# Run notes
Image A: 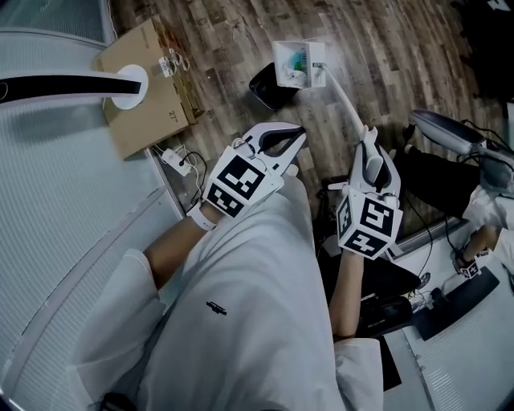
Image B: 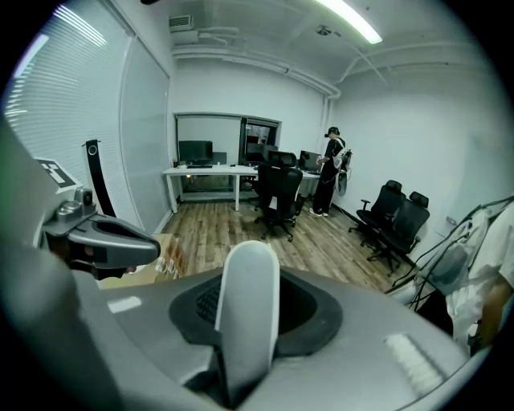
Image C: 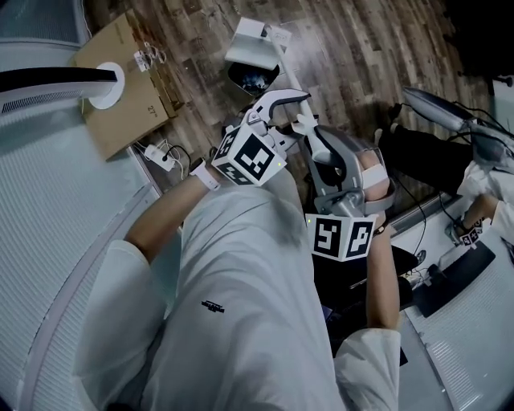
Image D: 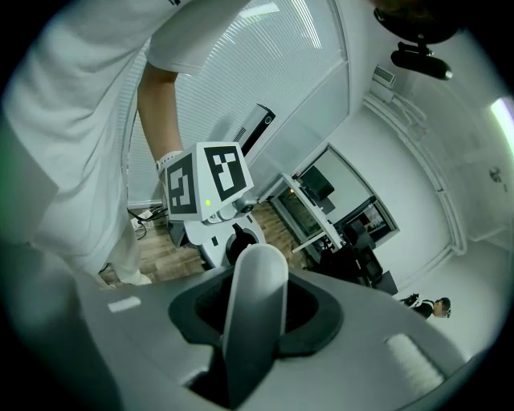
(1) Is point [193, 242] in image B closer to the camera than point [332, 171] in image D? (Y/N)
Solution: Y
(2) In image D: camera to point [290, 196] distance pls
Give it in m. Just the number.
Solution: 3.18
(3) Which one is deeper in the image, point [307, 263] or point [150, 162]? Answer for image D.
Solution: point [307, 263]
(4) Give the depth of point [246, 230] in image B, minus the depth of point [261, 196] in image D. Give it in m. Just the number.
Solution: -0.75
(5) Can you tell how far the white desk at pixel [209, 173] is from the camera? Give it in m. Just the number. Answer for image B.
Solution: 1.87
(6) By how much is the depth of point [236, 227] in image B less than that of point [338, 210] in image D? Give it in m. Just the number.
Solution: 0.37
